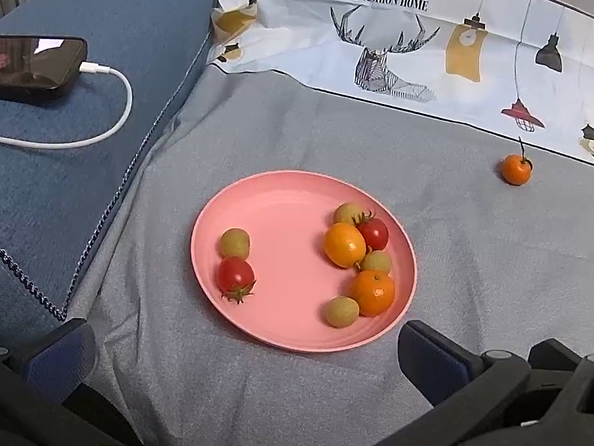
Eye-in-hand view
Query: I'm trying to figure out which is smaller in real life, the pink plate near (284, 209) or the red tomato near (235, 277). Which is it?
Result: the red tomato
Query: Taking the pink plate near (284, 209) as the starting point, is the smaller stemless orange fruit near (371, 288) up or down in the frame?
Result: down
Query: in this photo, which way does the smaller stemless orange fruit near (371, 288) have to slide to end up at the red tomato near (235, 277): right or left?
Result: left
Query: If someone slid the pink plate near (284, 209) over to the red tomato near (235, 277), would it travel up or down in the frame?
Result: down
